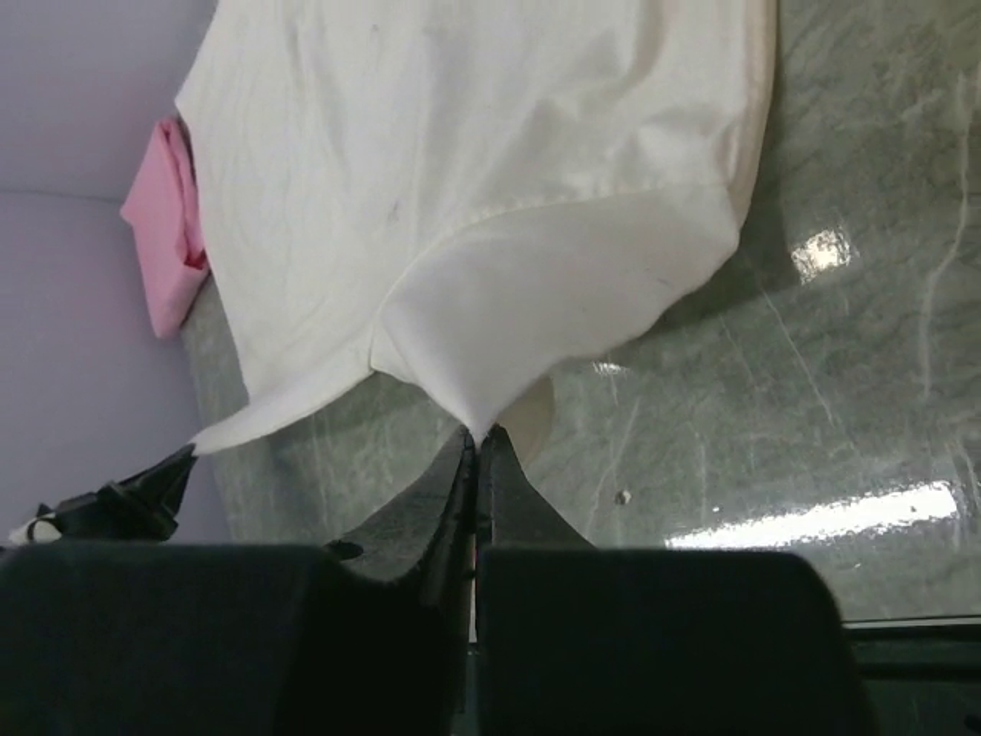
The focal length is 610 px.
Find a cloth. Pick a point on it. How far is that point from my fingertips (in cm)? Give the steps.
Where the fingertips would meet: pixel (481, 439), depth ≈ 14.9 cm
Cloth: pixel (161, 203), depth ≈ 75.2 cm
Forward = object depth - fingertip depth = 75.2 - 14.9 = 60.3 cm
Right of the fingertips ≈ -42.4 cm
Down from the fingertips ≈ -22.2 cm
Distance = sqrt(forward^2 + right^2 + down^2) = sqrt(60.3^2 + (-42.4)^2 + (-22.2)^2) = 77.0 cm
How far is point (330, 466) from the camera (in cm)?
57.0
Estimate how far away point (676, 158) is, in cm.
25.4
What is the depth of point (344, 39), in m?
0.454
